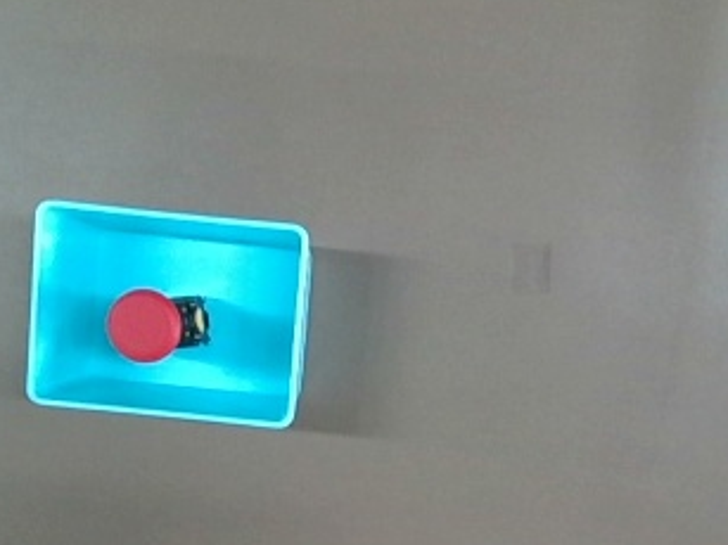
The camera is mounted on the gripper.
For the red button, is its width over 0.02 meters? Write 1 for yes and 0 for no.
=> 1
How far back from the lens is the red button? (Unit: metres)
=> 0.48 meters
